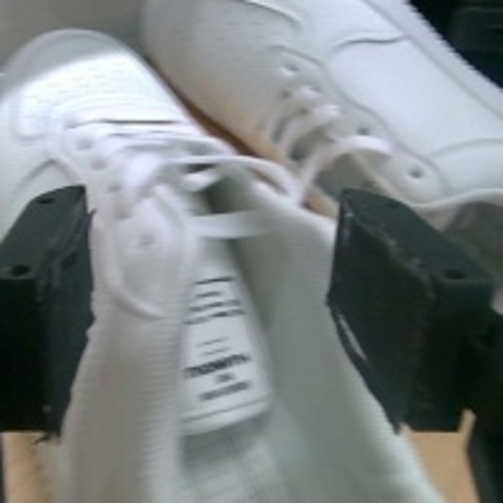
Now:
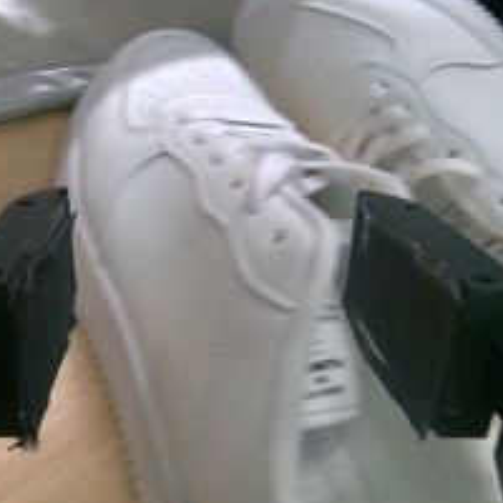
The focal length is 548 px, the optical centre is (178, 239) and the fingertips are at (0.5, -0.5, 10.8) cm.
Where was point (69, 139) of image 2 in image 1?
out of view
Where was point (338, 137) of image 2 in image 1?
[253, 123]
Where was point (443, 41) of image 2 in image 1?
[346, 19]
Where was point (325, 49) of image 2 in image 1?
[232, 35]
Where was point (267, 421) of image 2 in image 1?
[139, 434]
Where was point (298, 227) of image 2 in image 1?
[162, 230]
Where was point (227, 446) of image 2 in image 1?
[109, 463]
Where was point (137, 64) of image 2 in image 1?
[30, 69]
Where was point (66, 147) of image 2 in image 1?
out of view
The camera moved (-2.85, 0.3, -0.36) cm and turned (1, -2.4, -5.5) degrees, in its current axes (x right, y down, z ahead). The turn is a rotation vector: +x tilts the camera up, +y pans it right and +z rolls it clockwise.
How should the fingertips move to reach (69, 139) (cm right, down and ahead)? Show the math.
In image 1: out of view, so can't triangulate
Depth ≈ 24.8 cm
Right of the camera = (x − centre x) × depth ÷ focal length = (69 − 178) × 24.8 ÷ 548 = -4.9 cm
Down from the camera = (y − centre y) × depth ÷ focal length = (139 − 239) × 24.8 ÷ 548 = -4.5 cm
Offset = (right, down, depth) − fingertips = (-4.9, -4.5, 24.8) − (0.5, -0.5, 10.8) = (-5.4, -4.0, 14.0) cm
Is that point where the fingertips would close? no
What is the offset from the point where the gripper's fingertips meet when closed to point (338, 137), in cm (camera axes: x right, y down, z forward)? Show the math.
In image 1: (253, 123)
Lens distortion: small
With the camera's turn undone = (253, 123) rotated by (-1, 2.4, 5.5) degrees = (287, 141)
Parallax in x = 287 − 338 = -51 px
Pixels from centre = 287 − 178 = 109 px
Depth = (focal length × move right − pixels from centre × move ahead) ÷ parallax = (548 × (-2.85) − 109 × (-0.36)) ÷ (-51) = (-1561.8 − (-39.24)) ÷ (-51) = -1522.56 ÷ (-51) = 29.9 cm
Right of the camera = (x − centre x) × depth ÷ focal length = (338 − 178) × 29.9 ÷ 548 = 8.7 cm
Down from the camera = (y − centre y) × depth ÷ focal length = (137 − 239) × 29.9 ÷ 548 = -5.6 cm
Offset = (right, down, depth) − fingertips = (8.7, -5.6, 29.9) − (0.5, -0.5, 10.8) = (8.2, -5.1, 19.1) cm
Is that point where the fingertips would close? no
